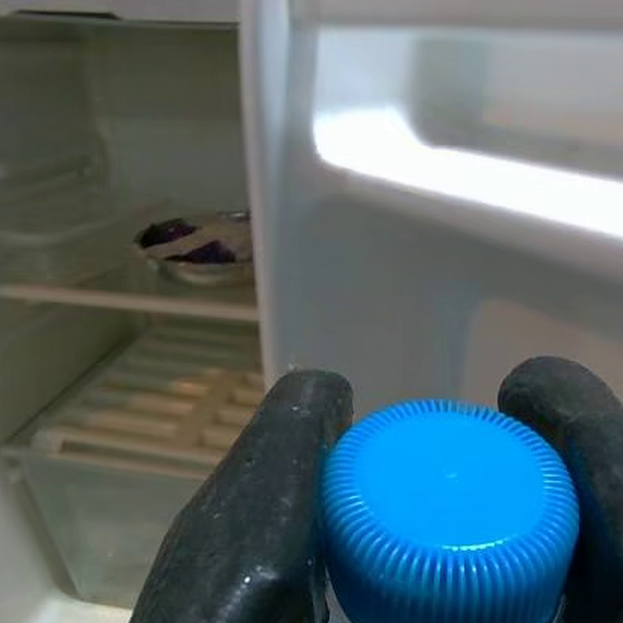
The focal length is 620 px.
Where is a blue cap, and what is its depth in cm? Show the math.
Pixel: (451, 502)
Edges: (325, 535), (576, 535)
Apparent span = 576 - 325 = 251 px
Physical span ≈ 2.7 cm
Distance from the camera = focal length × physical span / apparent span = 620 × 2.7 / 251 = 6.7 cm
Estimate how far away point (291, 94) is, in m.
0.18
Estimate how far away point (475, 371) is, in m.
0.26
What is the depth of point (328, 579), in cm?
6.9
